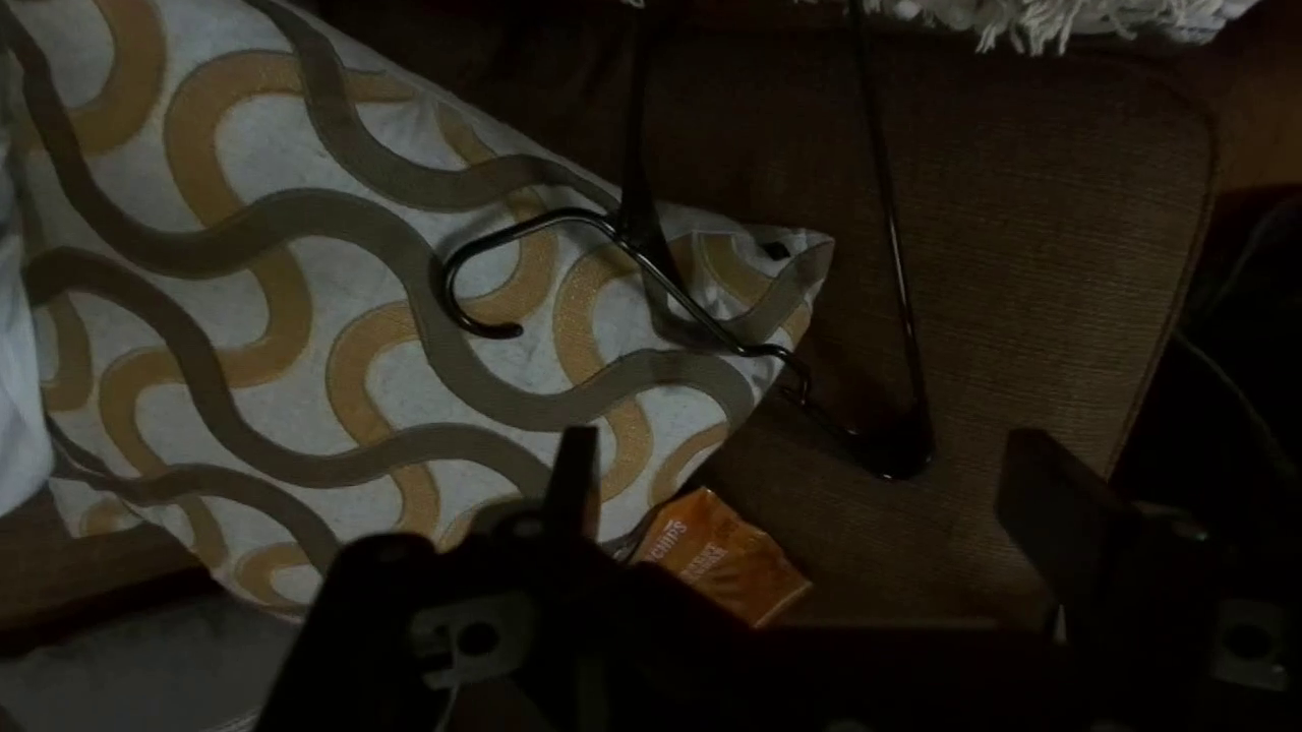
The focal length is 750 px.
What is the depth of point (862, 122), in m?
0.439
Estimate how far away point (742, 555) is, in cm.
50.5
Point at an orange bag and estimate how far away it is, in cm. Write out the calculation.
Location: (720, 555)
Edge pixels: (655, 516), (799, 596)
Size in pixels = √((799 - 655)² + (596 - 516)²) = 165 px
True size ≈ 11.3 cm
Distance from the camera = focal length × true size / size in pixels = 750 × 11.3 / 165 = 51.4 cm
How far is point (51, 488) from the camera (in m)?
0.501
